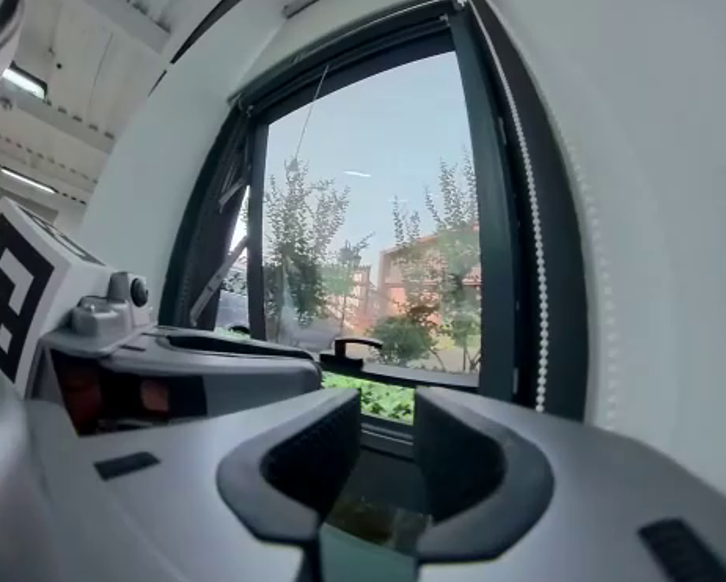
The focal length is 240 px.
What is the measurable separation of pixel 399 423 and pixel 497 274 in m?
0.19

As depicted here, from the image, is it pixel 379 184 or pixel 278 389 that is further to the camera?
pixel 379 184

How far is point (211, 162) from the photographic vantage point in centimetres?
58.0

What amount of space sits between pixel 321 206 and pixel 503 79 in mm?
477

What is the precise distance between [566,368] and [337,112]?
718 mm

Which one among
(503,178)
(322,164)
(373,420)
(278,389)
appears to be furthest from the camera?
(322,164)

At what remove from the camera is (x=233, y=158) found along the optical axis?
61.7 centimetres

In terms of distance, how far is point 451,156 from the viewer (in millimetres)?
407

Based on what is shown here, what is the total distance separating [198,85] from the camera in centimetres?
49.0

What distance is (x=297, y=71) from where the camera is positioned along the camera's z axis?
1.579 feet

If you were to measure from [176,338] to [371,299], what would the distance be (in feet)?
1.34

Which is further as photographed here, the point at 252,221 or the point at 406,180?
the point at 252,221

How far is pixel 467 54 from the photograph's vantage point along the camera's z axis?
25.3 centimetres

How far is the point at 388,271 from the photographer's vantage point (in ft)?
1.61

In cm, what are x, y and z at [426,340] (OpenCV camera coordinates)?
(12.5, 9.9, 45.5)

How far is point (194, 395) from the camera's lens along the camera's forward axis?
0.288 ft

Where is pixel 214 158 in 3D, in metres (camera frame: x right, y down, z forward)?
(-0.447, -0.380, 0.583)

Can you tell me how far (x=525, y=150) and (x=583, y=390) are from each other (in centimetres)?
20.7

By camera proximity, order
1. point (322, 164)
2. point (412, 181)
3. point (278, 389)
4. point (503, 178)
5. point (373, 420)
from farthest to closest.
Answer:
point (322, 164) → point (412, 181) → point (373, 420) → point (503, 178) → point (278, 389)

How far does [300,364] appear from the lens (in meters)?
0.13

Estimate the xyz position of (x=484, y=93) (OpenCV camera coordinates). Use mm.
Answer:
(158, -261, 228)

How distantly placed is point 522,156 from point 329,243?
45.8cm

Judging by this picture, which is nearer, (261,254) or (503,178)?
(503,178)
